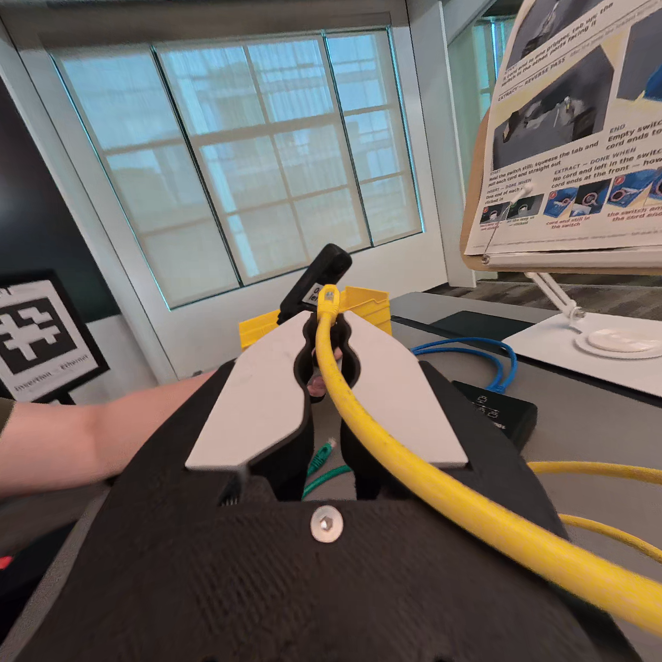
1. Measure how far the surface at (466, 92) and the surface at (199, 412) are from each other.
4.004 m
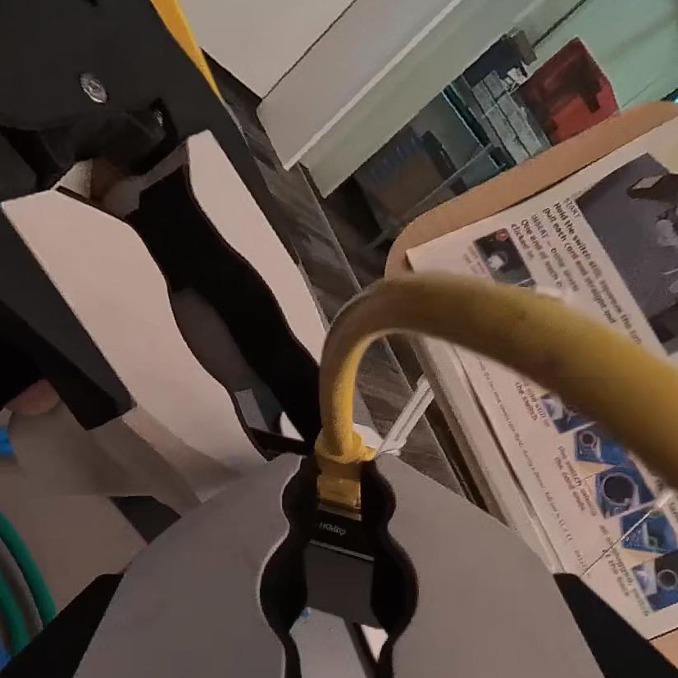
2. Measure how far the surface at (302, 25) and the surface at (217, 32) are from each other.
0.414 m
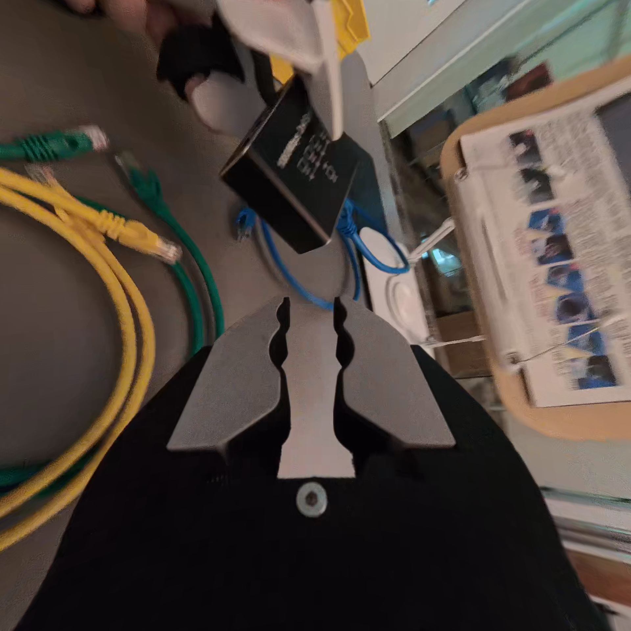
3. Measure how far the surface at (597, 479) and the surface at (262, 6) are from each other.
4.464 m
